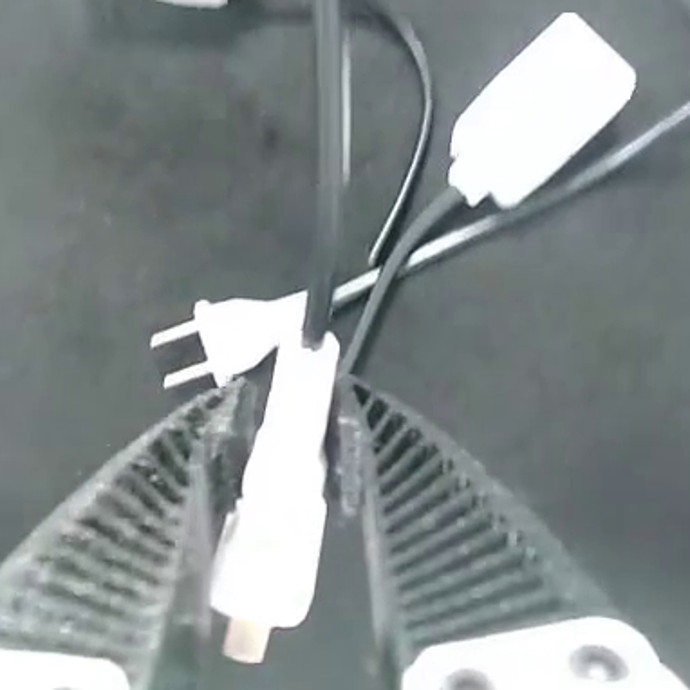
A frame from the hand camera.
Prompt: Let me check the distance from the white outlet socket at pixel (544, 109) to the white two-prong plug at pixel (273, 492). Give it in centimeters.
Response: 16.1 cm

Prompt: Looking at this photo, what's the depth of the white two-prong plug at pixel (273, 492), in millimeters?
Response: 119 mm

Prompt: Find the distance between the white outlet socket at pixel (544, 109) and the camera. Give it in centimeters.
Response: 23.9 cm

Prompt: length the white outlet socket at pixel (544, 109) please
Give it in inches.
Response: 2.4 in

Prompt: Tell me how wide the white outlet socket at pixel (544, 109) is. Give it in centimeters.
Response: 3.3 cm

